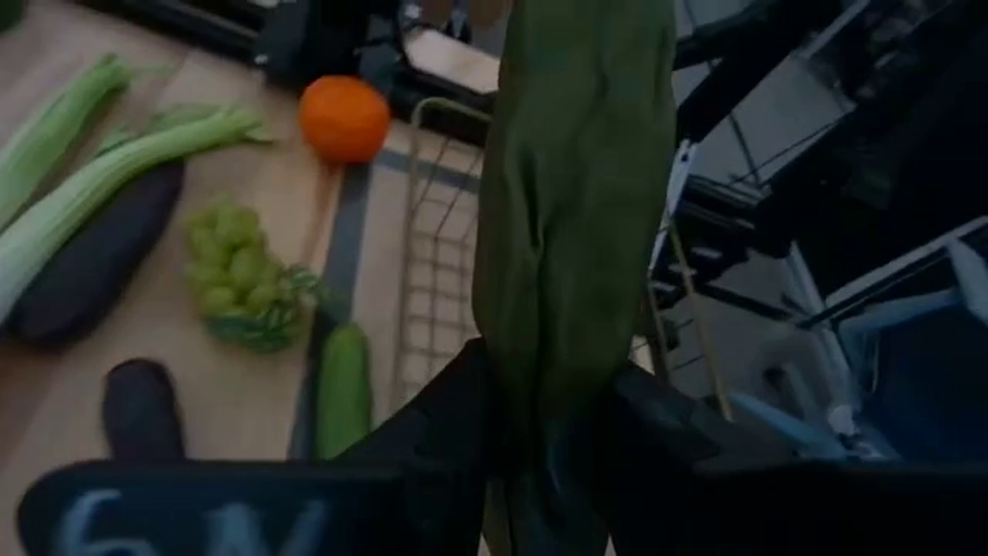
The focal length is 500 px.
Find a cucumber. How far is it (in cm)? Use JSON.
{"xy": [341, 380], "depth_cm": 31.5}
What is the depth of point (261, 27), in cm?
48.3
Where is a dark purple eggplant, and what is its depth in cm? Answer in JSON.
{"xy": [70, 298], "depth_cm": 27.9}
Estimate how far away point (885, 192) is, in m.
0.581
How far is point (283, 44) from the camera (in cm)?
45.4
